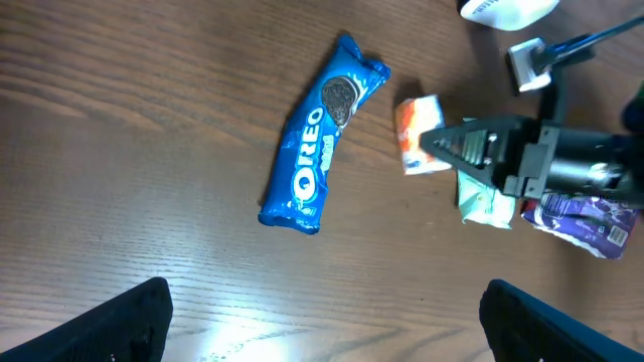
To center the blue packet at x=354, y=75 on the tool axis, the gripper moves three centimetres right and three centimetres up.
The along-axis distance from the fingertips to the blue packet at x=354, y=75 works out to twenty-four centimetres.
